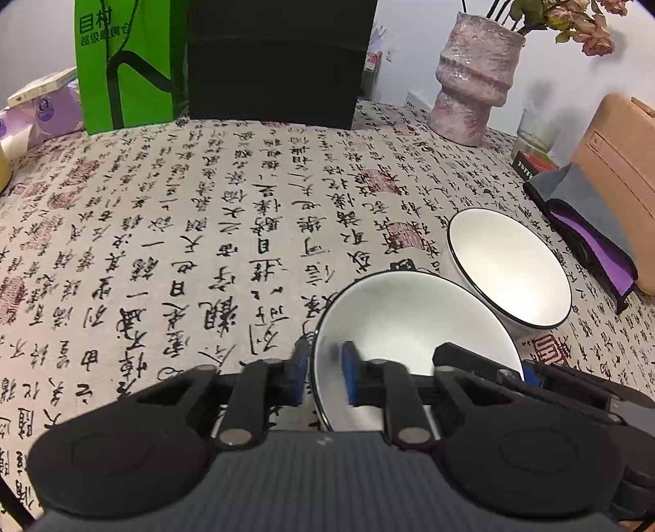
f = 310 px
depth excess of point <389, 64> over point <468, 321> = 1352 millimetres
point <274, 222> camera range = 275 millimetres
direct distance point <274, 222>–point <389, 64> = 1796 millimetres
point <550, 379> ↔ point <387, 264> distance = 163 millimetres
